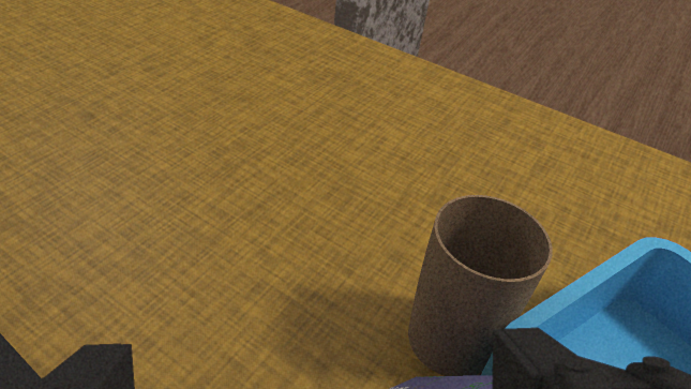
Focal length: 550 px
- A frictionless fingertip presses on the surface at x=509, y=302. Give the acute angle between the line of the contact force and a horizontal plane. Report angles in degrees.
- 1 deg
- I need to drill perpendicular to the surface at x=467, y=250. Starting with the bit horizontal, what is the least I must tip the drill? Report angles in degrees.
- 2 deg
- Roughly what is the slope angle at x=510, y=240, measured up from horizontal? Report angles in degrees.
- 89 deg
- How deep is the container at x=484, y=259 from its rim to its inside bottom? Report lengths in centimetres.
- 7.3 centimetres
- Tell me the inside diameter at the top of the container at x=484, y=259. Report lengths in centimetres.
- 4.7 centimetres
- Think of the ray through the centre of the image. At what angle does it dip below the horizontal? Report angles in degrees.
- 43 deg
